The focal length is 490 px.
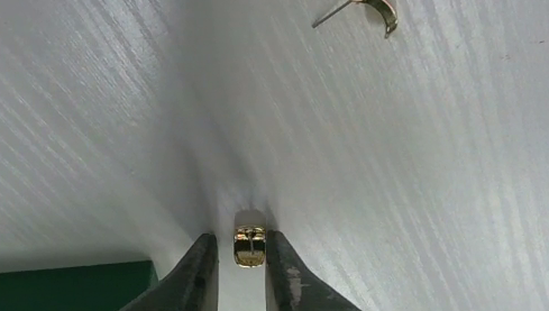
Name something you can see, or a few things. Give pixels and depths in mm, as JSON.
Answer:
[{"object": "gold earring", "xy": [375, 0], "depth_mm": 104}]

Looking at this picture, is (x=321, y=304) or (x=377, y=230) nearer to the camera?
(x=321, y=304)

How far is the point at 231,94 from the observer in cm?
12.2

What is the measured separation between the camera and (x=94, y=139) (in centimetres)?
12.6

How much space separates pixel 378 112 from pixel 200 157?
1.91 inches

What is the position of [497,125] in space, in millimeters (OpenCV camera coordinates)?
(59, -8, 132)

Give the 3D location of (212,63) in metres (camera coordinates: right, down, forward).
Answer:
(-0.015, -0.022, 0.118)

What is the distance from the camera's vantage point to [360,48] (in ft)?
0.388

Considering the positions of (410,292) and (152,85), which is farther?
(410,292)

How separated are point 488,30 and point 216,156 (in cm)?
7.4

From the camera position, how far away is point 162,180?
0.134 meters

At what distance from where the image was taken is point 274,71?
0.120m

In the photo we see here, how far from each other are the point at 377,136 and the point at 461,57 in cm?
2.8

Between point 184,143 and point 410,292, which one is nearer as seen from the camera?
point 184,143

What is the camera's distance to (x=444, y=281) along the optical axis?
0.163 metres

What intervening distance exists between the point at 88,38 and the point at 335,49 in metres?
0.058

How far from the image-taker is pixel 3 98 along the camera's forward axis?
118 mm

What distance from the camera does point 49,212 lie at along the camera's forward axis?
0.452 feet
